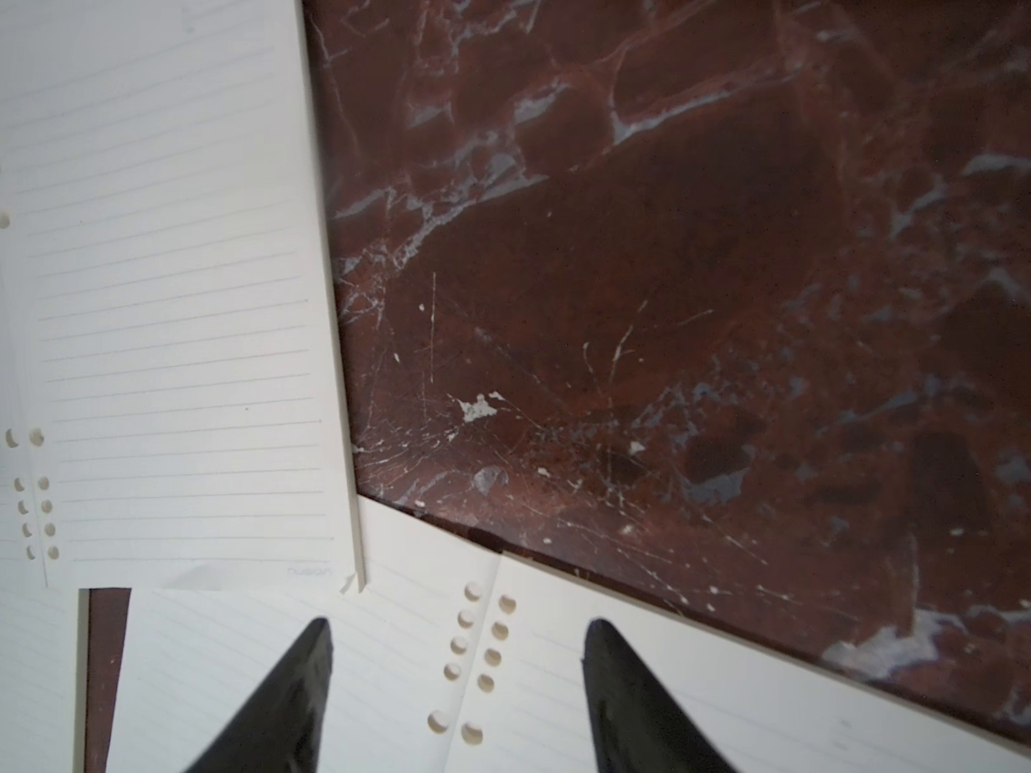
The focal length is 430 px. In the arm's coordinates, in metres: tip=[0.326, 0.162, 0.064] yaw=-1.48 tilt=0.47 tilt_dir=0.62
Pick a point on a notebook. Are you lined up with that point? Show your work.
Notebook: at (455, 688)
Going straight down, the gripper lands at: (500, 536)
Offset right in the image ≈ -0.015 m
Offset up in the image ≈ -0.052 m
Image right, in the arm's axes = (cos(yaw), sin(yaw)) = (cos(-1.48), sin(-1.48)) = (0.091, -0.996)
Image up, in the arm's axes = (-sin(yaw), cos(yaw)) = (0.996, 0.091)
Move = offset right × image right + offset up × image up = -0.015 × (0.091, -0.996) + (-0.052) × (0.996, 0.091) = (-0.053, 0.010) m
New position = tip + move = (0.326, 0.162) + (-0.053, 0.010) = (0.273, 0.172) m
Distance to move = √((-0.053)² + 0.010²) = 0.054 m
Lined up (within 0.02 m)? 0.054 ≥ 0.02, so no
